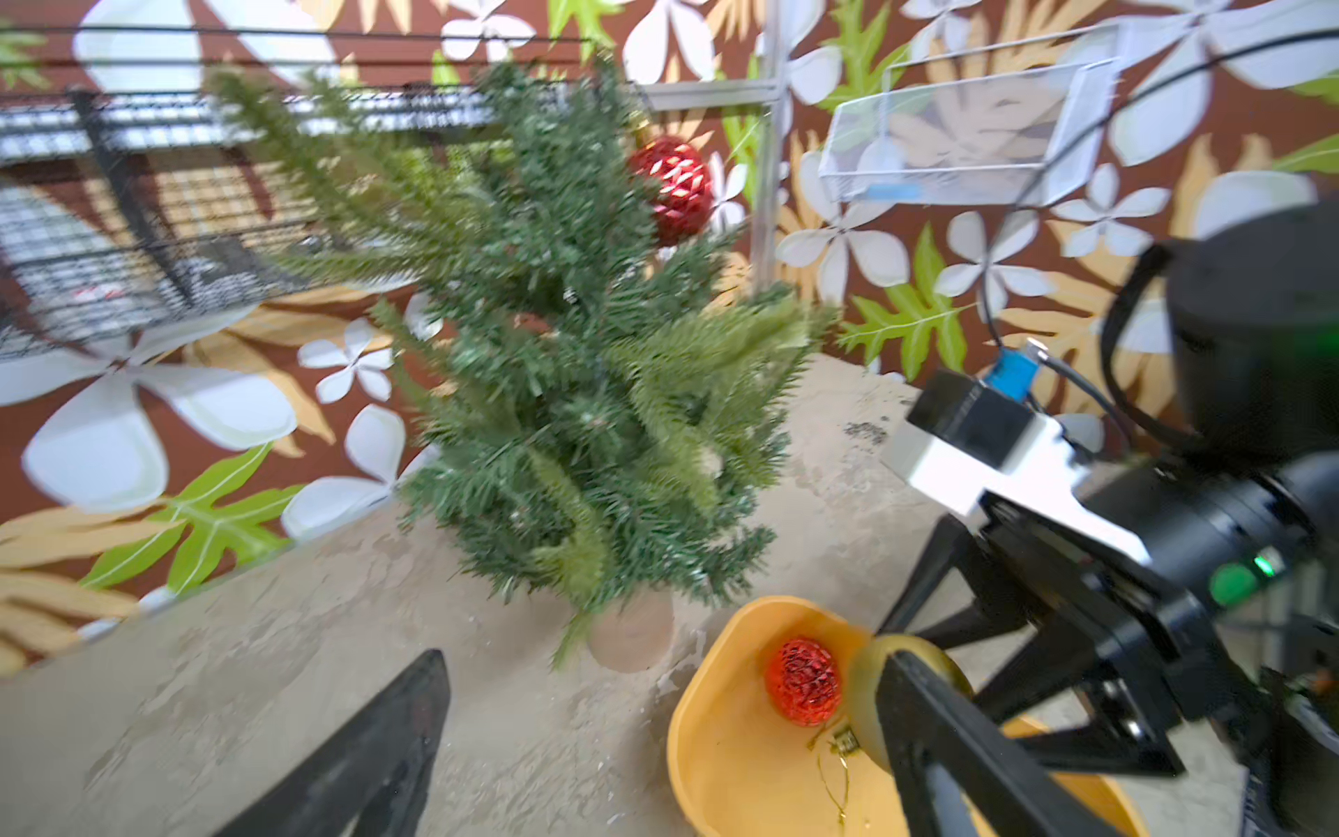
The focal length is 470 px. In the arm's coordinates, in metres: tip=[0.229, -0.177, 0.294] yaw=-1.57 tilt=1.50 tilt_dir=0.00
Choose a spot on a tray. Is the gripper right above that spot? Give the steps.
Tray: pixel (724, 754)
Going straight down, the gripper lands: below the picture
Offset right in the picture ≈ 0.034 m
Offset up in the picture ≈ 0.115 m
Picture right, in the arm's axes = (cos(yaw), sin(yaw)) = (cos(-1.57), sin(-1.57)) = (0.001, -1.000)
Picture up, in the arm's axes = (-sin(yaw), cos(yaw)) = (1.000, 0.001)
Move = offset right · picture right + offset up · picture up = 0.034 · (0.001, -1.000) + 0.115 · (1.000, 0.001) = (0.115, -0.034) m
New position = tip + move = (0.229, -0.177) + (0.115, -0.034) = (0.344, -0.211) m
Distance to move = √(0.115² + (-0.034)²) = 0.120 m
Lined up (within 0.02 m)? 0.120 ≥ 0.02, so no
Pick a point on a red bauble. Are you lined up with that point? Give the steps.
Red bauble: pixel (670, 190)
Going straight down, the gripper lands: below the picture
Offset right in the picture ≈ 0.004 m
Offset up in the picture ≈ 0.207 m
Picture right, in the arm's axes = (cos(yaw), sin(yaw)) = (cos(-1.57), sin(-1.57)) = (0.001, -1.000)
Picture up, in the arm's axes = (-sin(yaw), cos(yaw)) = (1.000, 0.001)
Move = offset right · picture right + offset up · picture up = 0.004 · (0.001, -1.000) + 0.207 · (1.000, 0.001) = (0.207, -0.004) m
New position = tip + move = (0.229, -0.177) + (0.207, -0.004) = (0.436, -0.181) m
Distance to move = √(0.207² + (-0.004)²) = 0.207 m
Lined up (within 0.02 m)? 0.207 ≥ 0.02, so no
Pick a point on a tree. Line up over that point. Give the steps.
Tree: pixel (579, 376)
Going straight down, the gripper lands: below the picture
Offset right in the picture ≈ -0.044 m
Offset up in the picture ≈ 0.157 m
Picture right, in the arm's axes = (cos(yaw), sin(yaw)) = (cos(-1.57), sin(-1.57)) = (0.001, -1.000)
Picture up, in the arm's axes = (-sin(yaw), cos(yaw)) = (1.000, 0.001)
Move = offset right · picture right + offset up · picture up = -0.044 · (0.001, -1.000) + 0.157 · (1.000, 0.001) = (0.157, 0.044) m
New position = tip + move = (0.229, -0.177) + (0.157, 0.044) = (0.386, -0.133) m
Distance to move = √(0.157² + 0.044²) = 0.163 m
Lined up to begin with (within 0.02 m)? 0.163 ≥ 0.02, so no
